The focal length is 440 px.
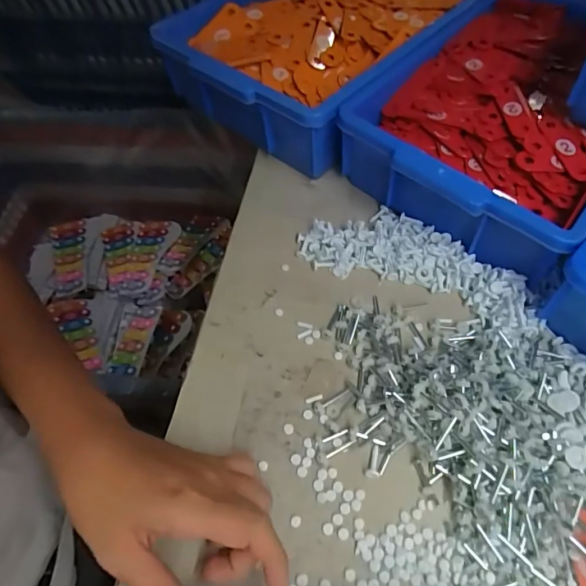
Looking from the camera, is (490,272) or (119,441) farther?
(490,272)

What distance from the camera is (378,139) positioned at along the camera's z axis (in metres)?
0.387

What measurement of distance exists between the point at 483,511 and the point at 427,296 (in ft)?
0.593

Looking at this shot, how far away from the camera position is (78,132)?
3.412 feet

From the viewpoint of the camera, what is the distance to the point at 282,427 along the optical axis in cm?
36.2

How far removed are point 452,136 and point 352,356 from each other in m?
0.236

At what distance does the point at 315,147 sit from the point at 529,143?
0.202 m

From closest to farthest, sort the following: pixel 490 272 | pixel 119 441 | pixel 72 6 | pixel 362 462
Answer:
pixel 119 441, pixel 362 462, pixel 490 272, pixel 72 6

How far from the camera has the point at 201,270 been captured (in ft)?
3.639

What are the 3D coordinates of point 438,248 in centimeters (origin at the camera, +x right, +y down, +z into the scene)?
(14.2, -4.3, 41.5)

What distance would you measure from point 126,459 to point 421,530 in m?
0.205

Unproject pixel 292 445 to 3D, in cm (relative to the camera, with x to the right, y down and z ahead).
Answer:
(0.1, 11.8, 35.4)

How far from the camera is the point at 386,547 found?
31.5cm

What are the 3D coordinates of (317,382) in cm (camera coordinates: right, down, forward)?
(2.2, 7.4, 37.6)

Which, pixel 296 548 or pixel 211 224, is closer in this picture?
pixel 296 548

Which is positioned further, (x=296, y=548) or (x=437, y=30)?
(x=437, y=30)

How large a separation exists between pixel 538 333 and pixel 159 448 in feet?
1.036

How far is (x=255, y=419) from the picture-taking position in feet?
1.206

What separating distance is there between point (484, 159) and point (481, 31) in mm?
182

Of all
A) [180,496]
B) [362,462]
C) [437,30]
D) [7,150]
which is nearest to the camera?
[180,496]

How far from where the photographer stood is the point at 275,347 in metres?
0.395

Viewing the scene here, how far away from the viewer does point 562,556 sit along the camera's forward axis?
295 mm

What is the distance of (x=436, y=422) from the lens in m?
0.331
